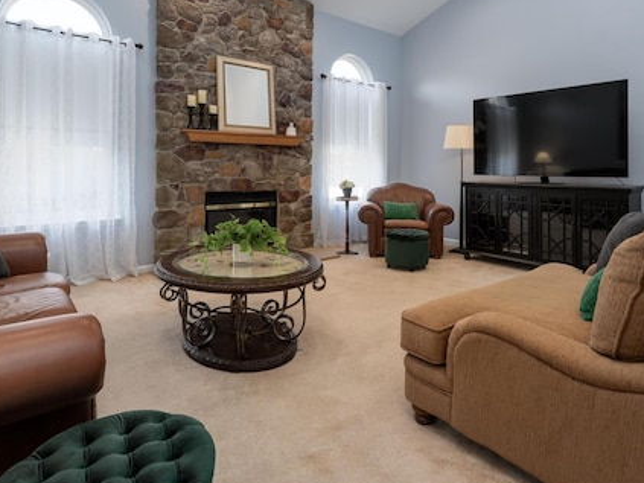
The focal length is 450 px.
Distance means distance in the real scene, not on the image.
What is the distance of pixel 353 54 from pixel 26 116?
3915 mm

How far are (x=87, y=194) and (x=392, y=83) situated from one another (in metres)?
4.33

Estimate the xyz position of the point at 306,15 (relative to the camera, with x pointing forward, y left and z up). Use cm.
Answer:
(540, 18, 277)

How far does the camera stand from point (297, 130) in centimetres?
551

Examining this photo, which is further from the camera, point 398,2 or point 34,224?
point 398,2

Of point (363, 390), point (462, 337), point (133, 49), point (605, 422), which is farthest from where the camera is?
point (133, 49)

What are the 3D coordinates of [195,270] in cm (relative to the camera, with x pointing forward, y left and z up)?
(259, 70, -16)

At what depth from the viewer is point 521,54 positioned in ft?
16.3

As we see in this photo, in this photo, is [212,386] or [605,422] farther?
[212,386]

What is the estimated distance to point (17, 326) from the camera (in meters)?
1.31

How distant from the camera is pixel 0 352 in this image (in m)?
1.21

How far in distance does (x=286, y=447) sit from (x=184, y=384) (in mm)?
770

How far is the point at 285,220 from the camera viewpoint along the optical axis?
551 cm

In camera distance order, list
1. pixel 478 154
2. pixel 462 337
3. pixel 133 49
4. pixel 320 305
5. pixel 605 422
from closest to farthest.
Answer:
pixel 605 422
pixel 462 337
pixel 320 305
pixel 133 49
pixel 478 154

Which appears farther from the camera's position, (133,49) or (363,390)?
(133,49)

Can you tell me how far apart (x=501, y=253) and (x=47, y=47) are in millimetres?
4814

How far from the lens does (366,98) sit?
615cm

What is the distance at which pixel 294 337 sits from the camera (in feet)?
8.88

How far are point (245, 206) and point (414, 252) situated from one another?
1984 mm

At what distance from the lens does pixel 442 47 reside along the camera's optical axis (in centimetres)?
587

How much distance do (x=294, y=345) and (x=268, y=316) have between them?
1.25 ft

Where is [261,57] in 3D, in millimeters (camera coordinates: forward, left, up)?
(5100, 686, 2117)

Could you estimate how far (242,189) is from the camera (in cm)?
514
